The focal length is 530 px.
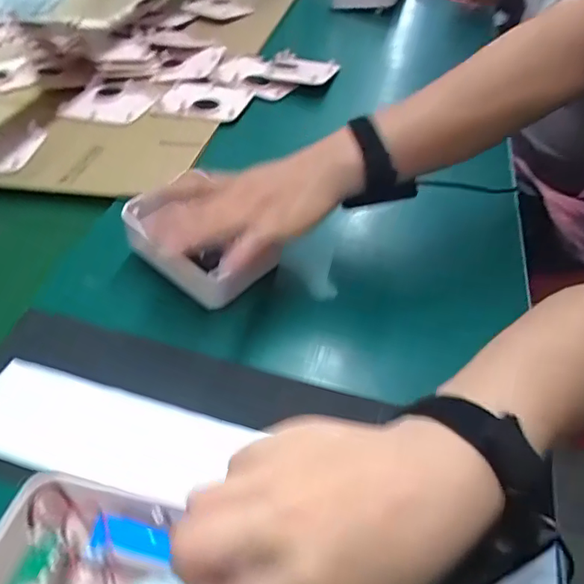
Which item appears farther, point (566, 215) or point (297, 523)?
point (566, 215)

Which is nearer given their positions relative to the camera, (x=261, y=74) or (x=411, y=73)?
(x=261, y=74)

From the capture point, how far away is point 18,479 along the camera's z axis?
357mm

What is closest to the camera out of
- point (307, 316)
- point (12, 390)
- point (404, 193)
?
point (12, 390)

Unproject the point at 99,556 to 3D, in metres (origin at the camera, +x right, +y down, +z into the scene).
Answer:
(-0.089, 0.122, 0.243)

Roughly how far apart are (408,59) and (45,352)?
1.022 meters

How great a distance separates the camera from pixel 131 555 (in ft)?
0.796

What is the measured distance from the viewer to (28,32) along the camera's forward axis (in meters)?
0.776

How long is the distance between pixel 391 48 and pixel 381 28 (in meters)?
0.071

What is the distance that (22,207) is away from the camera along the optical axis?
59.3cm

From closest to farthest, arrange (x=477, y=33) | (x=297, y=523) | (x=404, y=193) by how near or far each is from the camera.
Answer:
(x=297, y=523), (x=404, y=193), (x=477, y=33)

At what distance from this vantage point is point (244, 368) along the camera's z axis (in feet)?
1.366

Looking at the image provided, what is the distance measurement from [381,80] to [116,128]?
737 mm

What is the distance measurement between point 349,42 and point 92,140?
26.27 inches

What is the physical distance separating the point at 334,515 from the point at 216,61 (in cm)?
75.5

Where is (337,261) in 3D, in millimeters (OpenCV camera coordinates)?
(46, -31, 521)

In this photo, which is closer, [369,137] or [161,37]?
[369,137]

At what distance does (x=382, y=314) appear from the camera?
559 millimetres

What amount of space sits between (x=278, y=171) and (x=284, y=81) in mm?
377

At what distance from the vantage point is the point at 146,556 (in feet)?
0.794

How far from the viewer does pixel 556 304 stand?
32.6 centimetres

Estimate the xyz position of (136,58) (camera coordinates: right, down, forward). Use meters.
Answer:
(-0.247, -0.370, 0.833)

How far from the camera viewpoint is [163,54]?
832 millimetres
